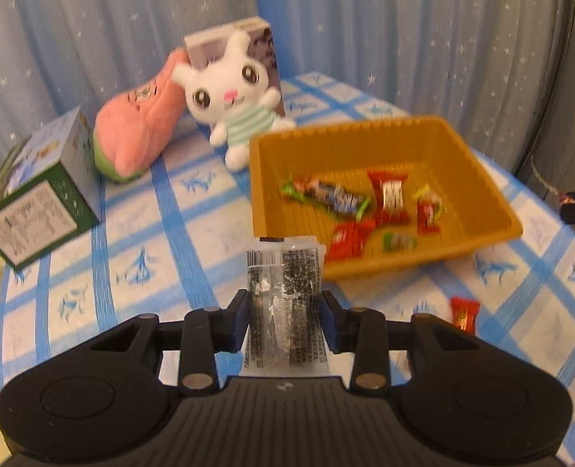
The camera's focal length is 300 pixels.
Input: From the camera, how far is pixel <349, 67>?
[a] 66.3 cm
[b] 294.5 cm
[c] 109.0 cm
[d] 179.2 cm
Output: [a]
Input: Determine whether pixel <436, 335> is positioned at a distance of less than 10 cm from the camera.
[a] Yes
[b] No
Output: [a]
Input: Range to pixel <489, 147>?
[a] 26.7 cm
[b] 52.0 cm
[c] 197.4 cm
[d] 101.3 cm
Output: [d]
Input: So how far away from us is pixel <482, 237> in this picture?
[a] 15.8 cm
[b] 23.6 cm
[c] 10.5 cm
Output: [b]
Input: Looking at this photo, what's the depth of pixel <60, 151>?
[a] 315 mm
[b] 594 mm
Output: [a]
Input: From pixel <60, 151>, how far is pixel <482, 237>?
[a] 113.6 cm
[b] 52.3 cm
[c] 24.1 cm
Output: [b]
